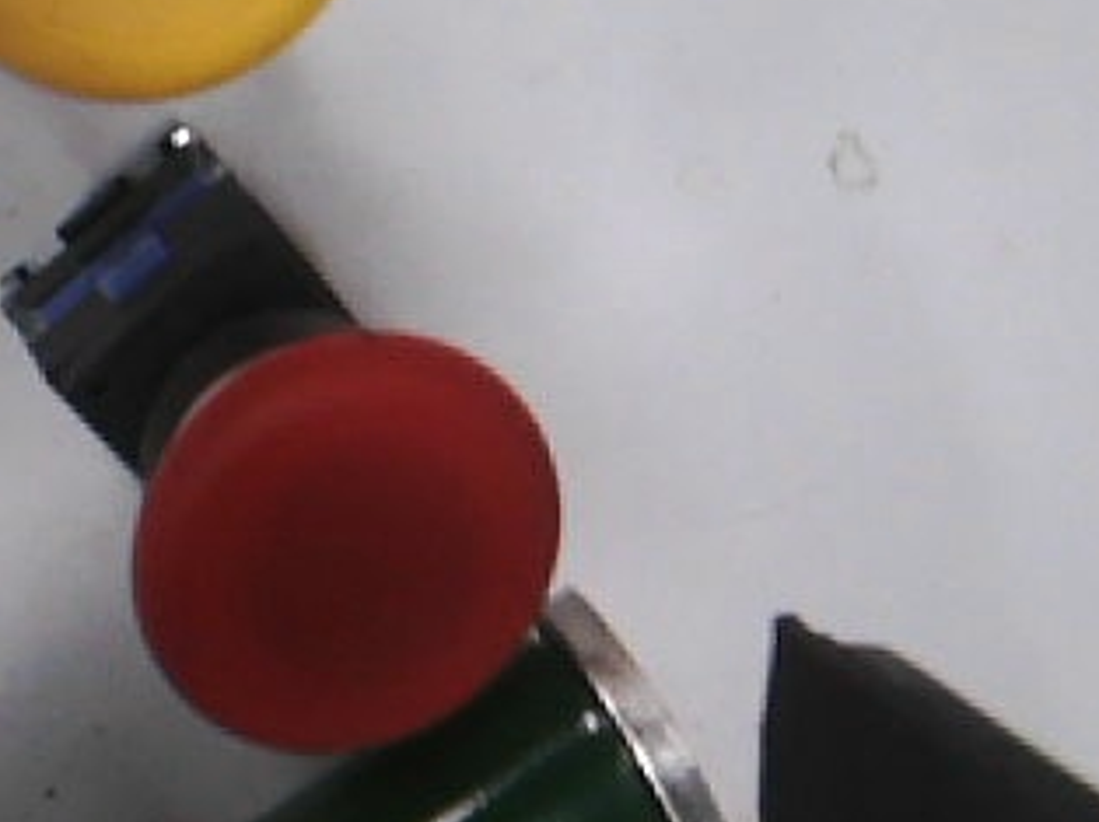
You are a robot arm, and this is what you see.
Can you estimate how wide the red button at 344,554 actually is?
Roughly 1.5 inches.

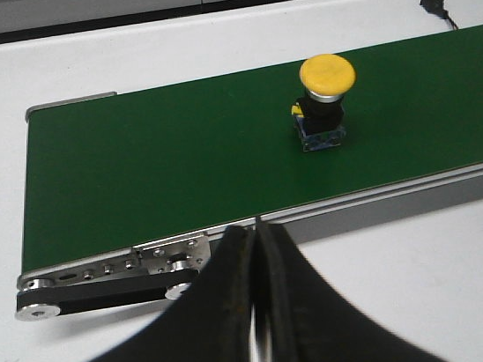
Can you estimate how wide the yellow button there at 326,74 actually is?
Roughly 1.5 inches.

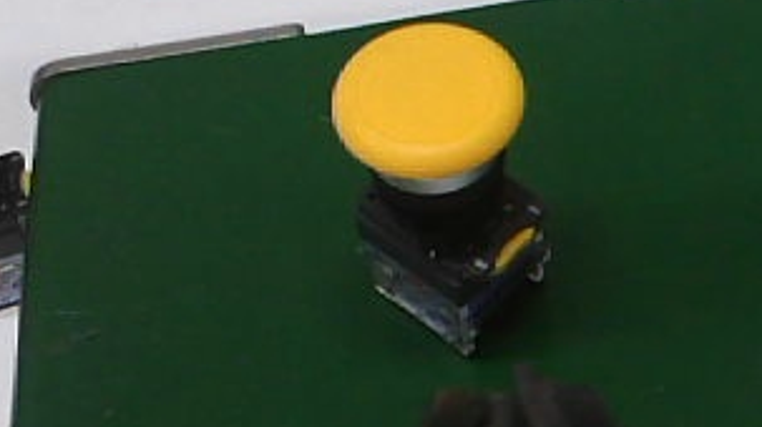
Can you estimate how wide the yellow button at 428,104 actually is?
Roughly 1.5 inches.

